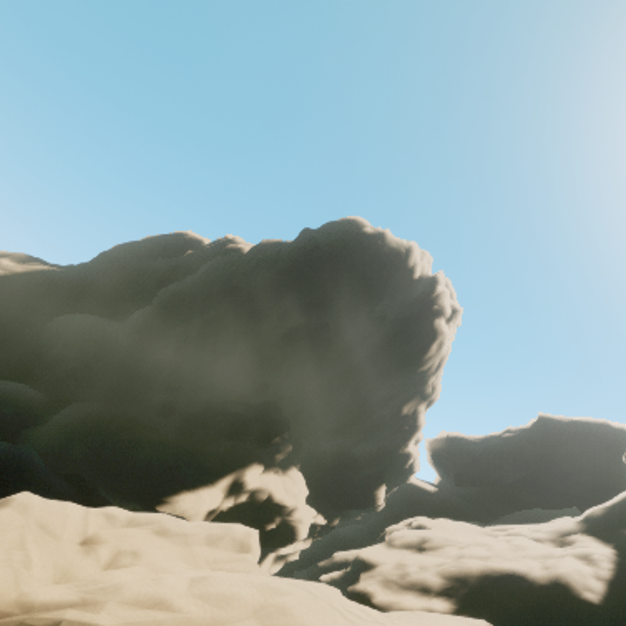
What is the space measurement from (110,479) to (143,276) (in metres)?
25.3

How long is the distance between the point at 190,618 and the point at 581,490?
190 feet

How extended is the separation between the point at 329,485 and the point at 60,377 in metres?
20.3

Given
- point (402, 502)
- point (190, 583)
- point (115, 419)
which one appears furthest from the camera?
point (402, 502)

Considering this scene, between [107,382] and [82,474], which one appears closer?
[82,474]

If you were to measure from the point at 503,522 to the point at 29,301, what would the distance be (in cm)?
4173

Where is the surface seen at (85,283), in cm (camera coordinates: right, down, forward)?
(-1784, -201, 4432)

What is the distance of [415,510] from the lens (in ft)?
166

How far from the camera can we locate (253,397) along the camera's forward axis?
31.0 meters

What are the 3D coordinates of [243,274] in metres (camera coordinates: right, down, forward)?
(-4.28, -2.18, 34.72)

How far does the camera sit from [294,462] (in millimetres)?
32216

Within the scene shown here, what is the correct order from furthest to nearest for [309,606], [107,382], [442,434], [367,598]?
[442,434] > [107,382] > [367,598] > [309,606]

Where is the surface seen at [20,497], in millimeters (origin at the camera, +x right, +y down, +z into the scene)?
(-3827, 2477, 7114)

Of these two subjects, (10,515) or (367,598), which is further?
(367,598)

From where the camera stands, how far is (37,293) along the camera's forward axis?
4158 centimetres

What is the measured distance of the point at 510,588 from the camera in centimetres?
2540

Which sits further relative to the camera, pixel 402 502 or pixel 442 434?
pixel 442 434

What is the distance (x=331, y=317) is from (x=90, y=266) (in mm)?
25790

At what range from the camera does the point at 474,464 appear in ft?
198

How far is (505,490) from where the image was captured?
54207 mm

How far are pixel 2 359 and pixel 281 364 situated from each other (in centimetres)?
1910

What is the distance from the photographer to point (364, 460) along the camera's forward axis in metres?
42.5

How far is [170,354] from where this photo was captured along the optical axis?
33639 millimetres
